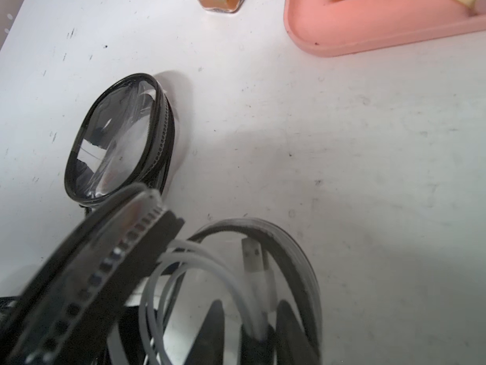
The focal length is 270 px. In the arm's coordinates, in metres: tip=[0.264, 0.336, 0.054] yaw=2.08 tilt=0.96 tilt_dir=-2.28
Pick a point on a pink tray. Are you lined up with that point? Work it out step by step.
Pink tray: at (381, 18)
Spot straight below the gripper: (250, 314)
Offset right in the image ≈ 0.067 m
Offset up in the image ≈ 0.145 m
Image right, in the arm's axes = (cos(yaw), sin(yaw)) = (cos(2.08), sin(2.08)) = (-0.487, 0.873)
Image up, in the arm's axes = (-sin(yaw), cos(yaw)) = (-0.873, -0.487)
Move = offset right × image right + offset up × image up = 0.067 × (-0.487, 0.873) + 0.145 × (-0.873, -0.487) = (-0.159, -0.012) m
Target = tip + move = (0.264, 0.336) + (-0.159, -0.012) = (0.105, 0.324) m
Distance to move = √((-0.159)² + (-0.012)²) = 0.159 m
Lined up (within 0.02 m)? 0.159 ≥ 0.02, so no
